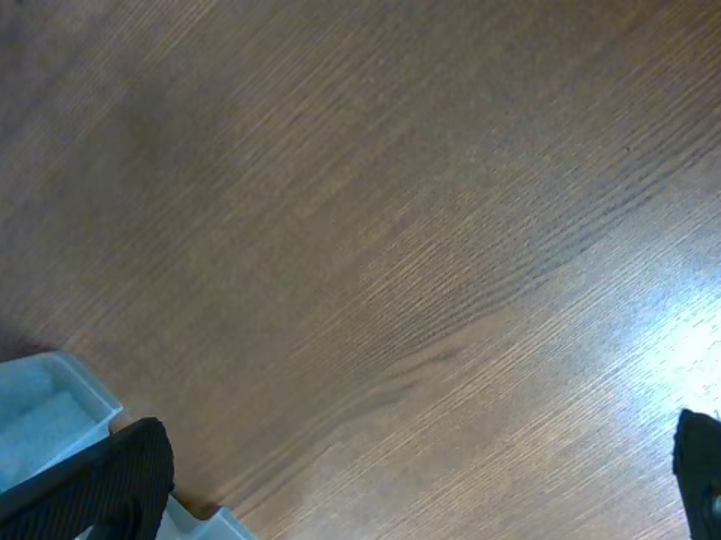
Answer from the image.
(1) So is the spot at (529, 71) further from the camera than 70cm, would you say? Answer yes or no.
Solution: No
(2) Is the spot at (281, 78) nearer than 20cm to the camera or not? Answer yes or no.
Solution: No
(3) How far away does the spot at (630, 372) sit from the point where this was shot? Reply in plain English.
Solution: Around 30.4cm.
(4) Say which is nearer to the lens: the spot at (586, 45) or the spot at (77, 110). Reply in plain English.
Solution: The spot at (586, 45), it seems.
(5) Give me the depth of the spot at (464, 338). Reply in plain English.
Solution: The camera is 32.0cm from the spot at (464, 338).
